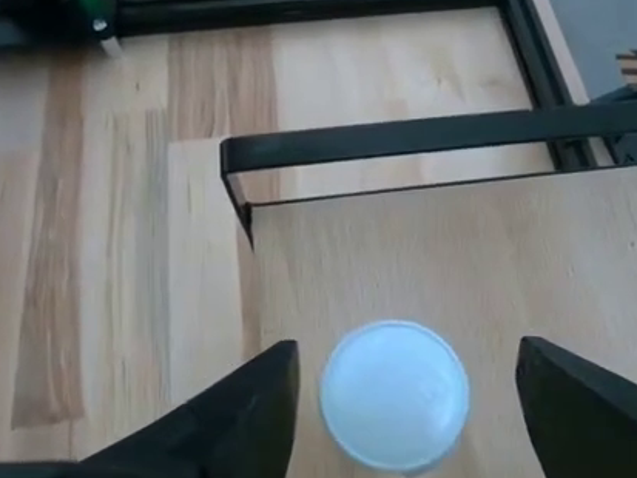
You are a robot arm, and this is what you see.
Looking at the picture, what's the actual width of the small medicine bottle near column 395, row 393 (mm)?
It measures about 26 millimetres.
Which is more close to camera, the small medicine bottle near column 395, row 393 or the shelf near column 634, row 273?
It's the small medicine bottle.
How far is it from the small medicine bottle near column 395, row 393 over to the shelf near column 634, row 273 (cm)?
Roughly 11.4 centimetres.
